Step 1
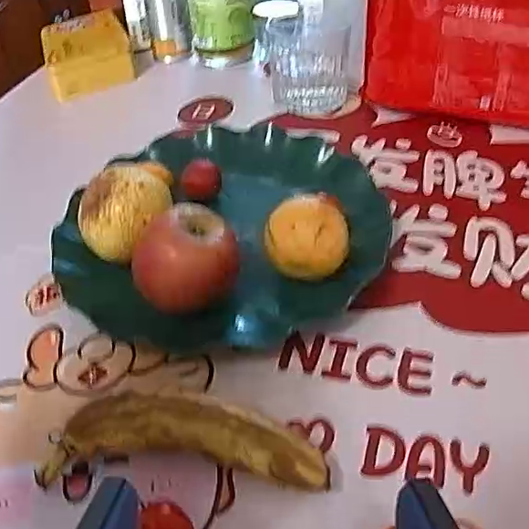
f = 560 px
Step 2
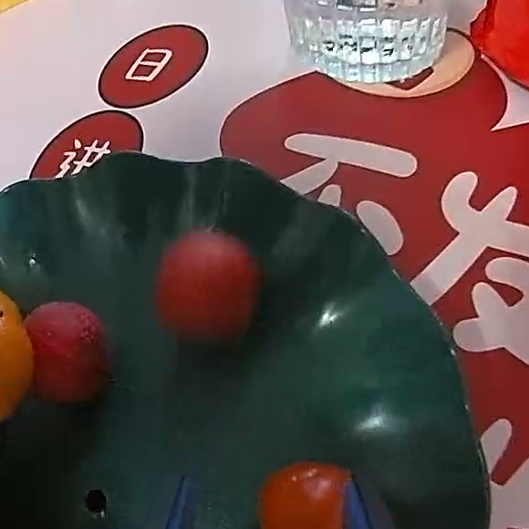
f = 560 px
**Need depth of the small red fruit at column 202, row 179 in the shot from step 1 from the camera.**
15.9 inches

